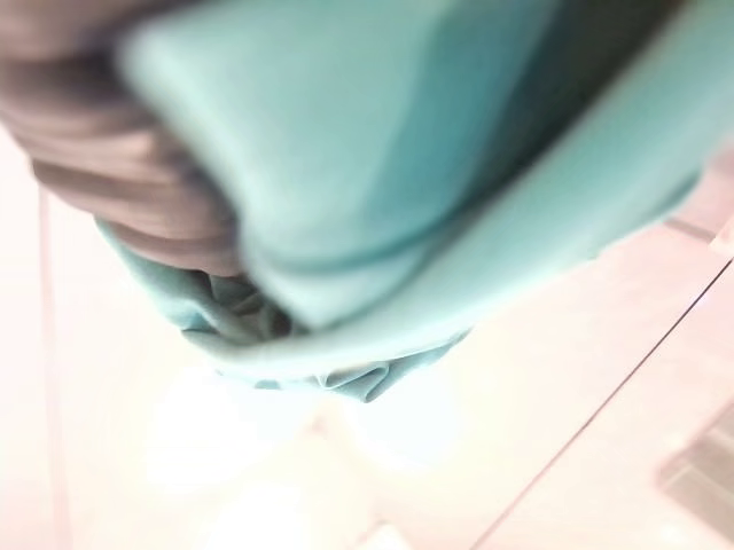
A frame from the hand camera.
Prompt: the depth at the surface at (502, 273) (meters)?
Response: About 0.063 m

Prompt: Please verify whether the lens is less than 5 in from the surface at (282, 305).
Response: Yes

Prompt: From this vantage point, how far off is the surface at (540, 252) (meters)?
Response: About 0.061 m

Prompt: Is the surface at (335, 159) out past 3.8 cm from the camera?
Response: Yes

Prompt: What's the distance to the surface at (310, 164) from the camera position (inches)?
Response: About 3.0 in

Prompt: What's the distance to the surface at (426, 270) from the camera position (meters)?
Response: About 0.065 m

